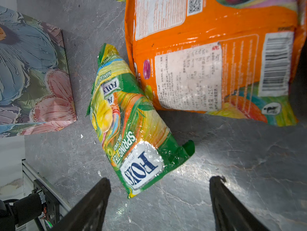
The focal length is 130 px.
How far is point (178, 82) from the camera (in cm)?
11.2
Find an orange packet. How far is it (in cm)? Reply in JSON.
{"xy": [208, 60], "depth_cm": 9.5}
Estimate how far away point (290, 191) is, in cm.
9.7
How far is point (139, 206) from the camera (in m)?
0.185
